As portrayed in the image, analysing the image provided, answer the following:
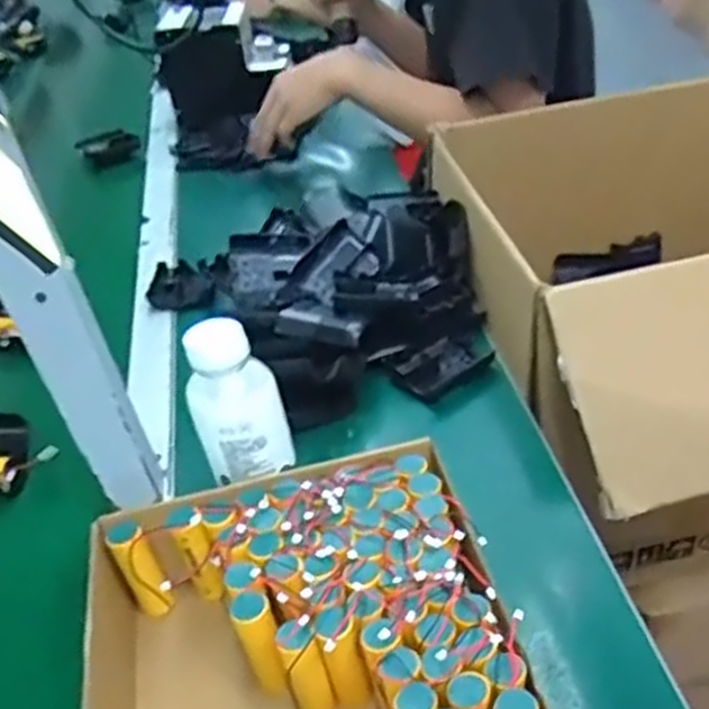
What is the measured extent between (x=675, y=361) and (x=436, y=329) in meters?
0.25

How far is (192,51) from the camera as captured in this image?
1.32 m

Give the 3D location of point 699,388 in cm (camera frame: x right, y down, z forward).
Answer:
(26.1, 2.4, 59.7)

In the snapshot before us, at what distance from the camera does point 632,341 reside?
610 mm

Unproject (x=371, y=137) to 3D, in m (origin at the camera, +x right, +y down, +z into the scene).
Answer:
(0.028, -0.308, 1.241)

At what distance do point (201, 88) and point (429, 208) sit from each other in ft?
1.95

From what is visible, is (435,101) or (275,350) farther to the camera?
(435,101)

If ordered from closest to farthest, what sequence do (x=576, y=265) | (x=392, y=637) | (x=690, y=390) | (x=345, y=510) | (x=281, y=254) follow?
(x=392, y=637), (x=345, y=510), (x=690, y=390), (x=281, y=254), (x=576, y=265)

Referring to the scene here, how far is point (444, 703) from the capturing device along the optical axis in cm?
38.7

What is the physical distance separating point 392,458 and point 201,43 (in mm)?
963

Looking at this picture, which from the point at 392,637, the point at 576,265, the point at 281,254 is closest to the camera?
the point at 392,637

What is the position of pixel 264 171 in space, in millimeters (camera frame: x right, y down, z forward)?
(-121, -250, 1208)

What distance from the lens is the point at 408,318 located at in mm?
771

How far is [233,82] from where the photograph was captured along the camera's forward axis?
1.35 meters

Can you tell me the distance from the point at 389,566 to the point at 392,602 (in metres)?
0.03

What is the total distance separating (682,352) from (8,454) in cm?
54.3

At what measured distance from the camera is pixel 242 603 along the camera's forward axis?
0.46m

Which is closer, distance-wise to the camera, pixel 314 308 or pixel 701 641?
pixel 314 308

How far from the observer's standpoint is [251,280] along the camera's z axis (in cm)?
83.7

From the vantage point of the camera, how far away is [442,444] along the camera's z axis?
2.215ft

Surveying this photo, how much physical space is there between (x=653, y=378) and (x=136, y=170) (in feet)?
3.28

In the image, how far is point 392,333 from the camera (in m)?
0.77
